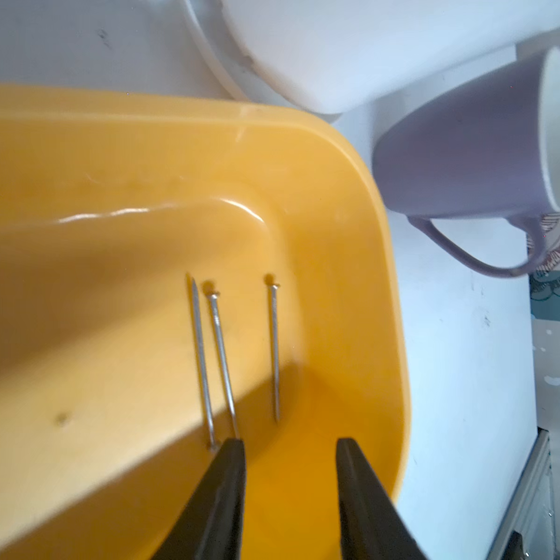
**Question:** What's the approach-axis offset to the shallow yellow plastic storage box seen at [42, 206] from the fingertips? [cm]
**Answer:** The approach depth from the fingertips to the shallow yellow plastic storage box is about 3.9 cm.

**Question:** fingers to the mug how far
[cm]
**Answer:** The mug lies roughly 16.7 cm from the fingertips.

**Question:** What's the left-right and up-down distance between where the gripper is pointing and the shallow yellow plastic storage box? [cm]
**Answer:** The horizontal and vertical correction to target the shallow yellow plastic storage box is 8.2 cm left and 6.0 cm up.

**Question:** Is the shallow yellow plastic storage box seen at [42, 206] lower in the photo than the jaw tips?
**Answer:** No.

